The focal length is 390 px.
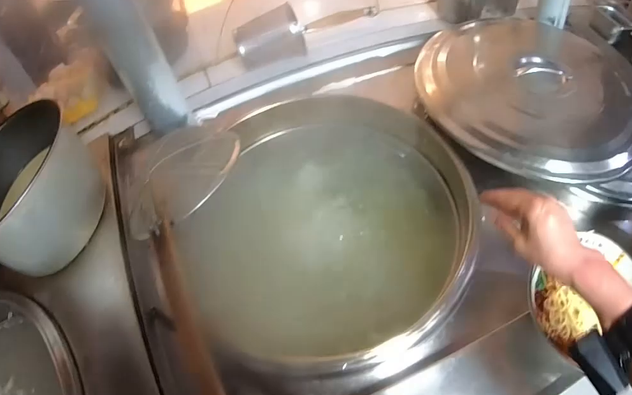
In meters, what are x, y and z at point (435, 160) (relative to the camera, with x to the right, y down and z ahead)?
(0.219, -0.074, 0.707)

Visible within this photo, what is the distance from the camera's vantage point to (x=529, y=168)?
57.0cm

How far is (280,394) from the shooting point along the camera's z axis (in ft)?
1.65

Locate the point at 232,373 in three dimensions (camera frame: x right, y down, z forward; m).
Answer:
(-0.129, 0.252, 0.526)

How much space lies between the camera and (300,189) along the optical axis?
79.8 centimetres

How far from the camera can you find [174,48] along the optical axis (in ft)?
3.07

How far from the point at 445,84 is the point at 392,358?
516 millimetres

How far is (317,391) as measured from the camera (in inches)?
19.79

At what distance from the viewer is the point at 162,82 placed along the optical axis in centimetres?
65.8

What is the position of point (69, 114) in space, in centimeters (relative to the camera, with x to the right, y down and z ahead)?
(-63.3, -24.6, 85.6)

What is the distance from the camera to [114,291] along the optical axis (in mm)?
569

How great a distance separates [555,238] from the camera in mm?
333

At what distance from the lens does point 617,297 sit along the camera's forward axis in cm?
27.6
